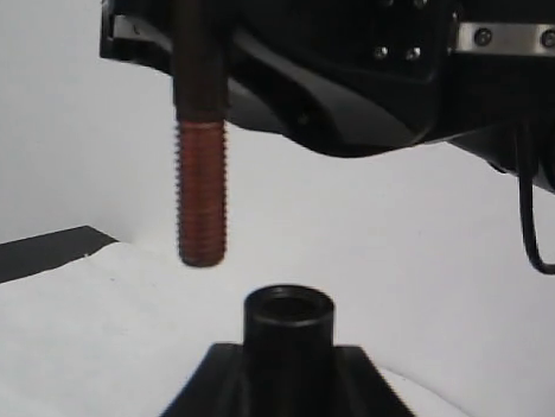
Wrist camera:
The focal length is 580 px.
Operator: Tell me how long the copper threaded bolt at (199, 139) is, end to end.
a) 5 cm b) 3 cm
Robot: b)
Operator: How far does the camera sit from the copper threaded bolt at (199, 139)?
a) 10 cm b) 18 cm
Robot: a)
